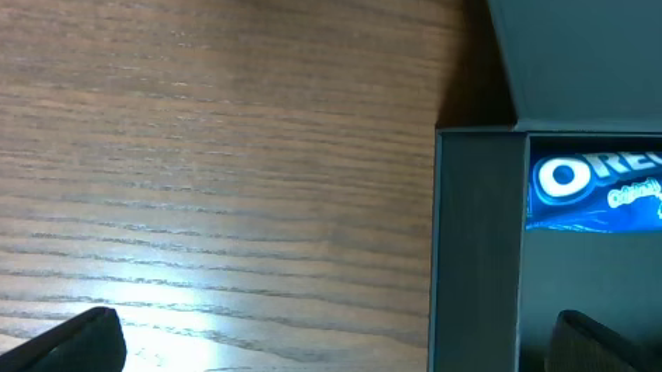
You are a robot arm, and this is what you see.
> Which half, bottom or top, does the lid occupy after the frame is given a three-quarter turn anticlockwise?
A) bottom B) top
A)
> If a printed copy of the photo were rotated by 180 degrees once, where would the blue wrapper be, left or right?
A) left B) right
A)
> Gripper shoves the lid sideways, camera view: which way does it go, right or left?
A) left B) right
B)
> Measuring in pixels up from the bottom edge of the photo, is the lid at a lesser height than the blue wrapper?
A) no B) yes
A)
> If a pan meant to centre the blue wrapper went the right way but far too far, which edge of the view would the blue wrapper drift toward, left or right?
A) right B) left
B)
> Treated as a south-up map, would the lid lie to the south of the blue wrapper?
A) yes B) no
A)
